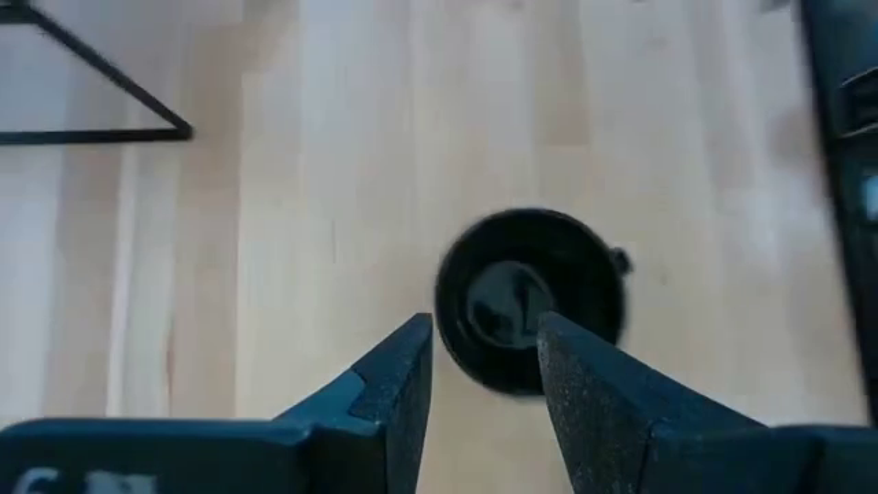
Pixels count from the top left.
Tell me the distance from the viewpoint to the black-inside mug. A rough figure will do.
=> The depth is 30 cm.
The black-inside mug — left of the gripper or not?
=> No.
